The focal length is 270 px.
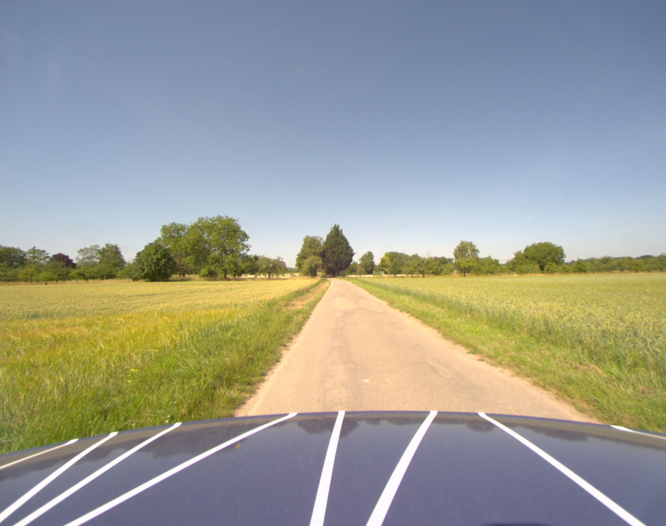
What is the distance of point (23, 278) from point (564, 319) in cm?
8993

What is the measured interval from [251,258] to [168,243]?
77.0ft

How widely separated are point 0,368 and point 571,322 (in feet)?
37.1

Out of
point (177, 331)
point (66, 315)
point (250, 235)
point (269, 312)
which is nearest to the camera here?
point (177, 331)

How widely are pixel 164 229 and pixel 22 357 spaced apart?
73.3 m

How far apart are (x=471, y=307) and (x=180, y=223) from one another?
249 feet

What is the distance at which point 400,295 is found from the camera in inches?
725

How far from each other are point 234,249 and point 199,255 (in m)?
7.55

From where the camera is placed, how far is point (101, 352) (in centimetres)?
547

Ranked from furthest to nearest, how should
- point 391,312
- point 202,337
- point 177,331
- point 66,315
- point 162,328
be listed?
point 66,315 → point 391,312 → point 162,328 → point 177,331 → point 202,337

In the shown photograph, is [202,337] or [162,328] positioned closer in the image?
[202,337]

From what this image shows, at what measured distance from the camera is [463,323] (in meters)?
7.84

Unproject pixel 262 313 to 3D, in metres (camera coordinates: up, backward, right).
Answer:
(-1.91, -10.30, -2.63)

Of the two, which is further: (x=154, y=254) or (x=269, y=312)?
(x=154, y=254)

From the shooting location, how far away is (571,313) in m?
6.52

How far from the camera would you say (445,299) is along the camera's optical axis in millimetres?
11393

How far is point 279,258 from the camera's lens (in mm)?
63677

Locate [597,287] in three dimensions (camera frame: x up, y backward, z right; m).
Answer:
(-1.85, -19.92, 20.12)

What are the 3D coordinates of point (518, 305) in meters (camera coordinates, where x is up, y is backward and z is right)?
(-1.36, -8.52, 5.98)

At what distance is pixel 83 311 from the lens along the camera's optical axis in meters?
13.0

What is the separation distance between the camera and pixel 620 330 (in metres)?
5.01

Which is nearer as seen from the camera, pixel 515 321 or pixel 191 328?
pixel 191 328

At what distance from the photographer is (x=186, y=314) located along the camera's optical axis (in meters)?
10.8
